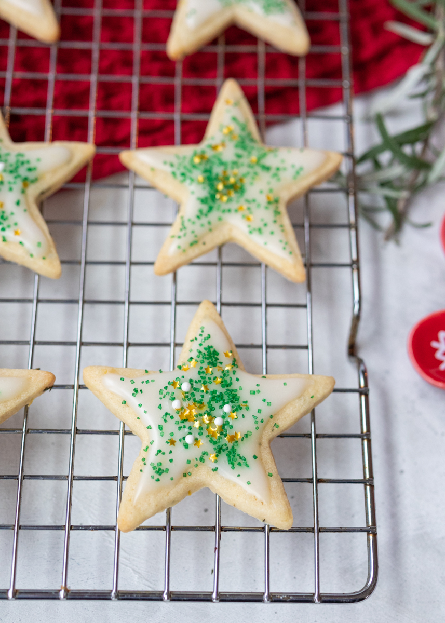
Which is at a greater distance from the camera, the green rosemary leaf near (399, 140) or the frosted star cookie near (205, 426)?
the green rosemary leaf
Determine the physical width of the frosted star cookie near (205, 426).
3.0 in
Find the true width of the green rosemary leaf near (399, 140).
0.2 in
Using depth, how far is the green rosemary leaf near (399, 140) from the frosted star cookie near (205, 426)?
5.2 in
